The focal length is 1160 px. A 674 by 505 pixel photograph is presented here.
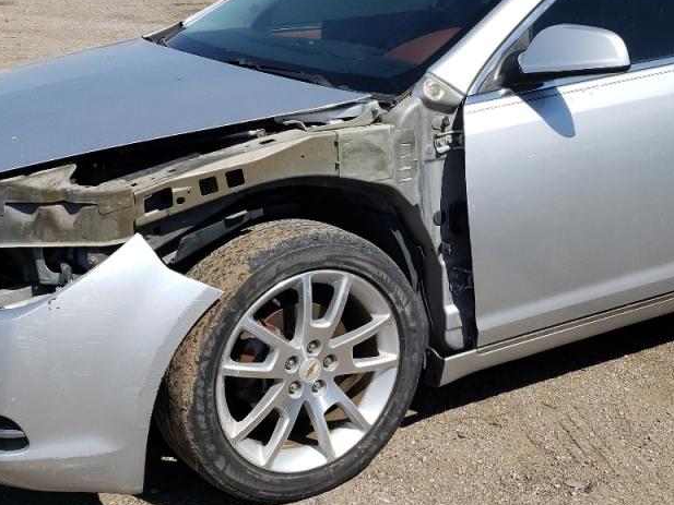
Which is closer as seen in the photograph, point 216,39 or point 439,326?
point 439,326

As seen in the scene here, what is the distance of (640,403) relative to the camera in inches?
157

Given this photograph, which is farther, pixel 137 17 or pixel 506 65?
pixel 137 17

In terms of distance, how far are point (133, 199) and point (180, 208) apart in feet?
0.44

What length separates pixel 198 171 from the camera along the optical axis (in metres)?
3.07

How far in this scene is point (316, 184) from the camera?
3308 millimetres

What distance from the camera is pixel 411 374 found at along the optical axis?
11.5 feet

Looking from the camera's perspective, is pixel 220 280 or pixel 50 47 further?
pixel 50 47

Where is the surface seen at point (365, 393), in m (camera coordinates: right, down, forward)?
(0.09, 0.42, 3.47)

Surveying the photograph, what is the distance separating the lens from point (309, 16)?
426cm

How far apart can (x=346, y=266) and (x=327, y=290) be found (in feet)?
0.36

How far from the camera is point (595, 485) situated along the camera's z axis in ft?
11.4

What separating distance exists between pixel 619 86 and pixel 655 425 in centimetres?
114

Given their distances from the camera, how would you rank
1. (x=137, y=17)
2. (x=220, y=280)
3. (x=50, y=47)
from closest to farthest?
(x=220, y=280), (x=50, y=47), (x=137, y=17)

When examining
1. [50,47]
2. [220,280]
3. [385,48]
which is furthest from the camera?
[50,47]

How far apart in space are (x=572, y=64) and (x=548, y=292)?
2.45 feet

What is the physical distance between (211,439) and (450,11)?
158 centimetres

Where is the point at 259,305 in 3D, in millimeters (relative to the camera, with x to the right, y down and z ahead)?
(-207, 144, 3167)

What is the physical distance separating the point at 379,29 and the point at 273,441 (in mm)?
1455

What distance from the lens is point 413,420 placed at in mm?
3926

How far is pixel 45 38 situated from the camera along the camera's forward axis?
46.8ft

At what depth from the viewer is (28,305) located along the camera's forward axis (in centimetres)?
295

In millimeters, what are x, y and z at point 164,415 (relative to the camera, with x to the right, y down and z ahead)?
(-458, 434, 3164)
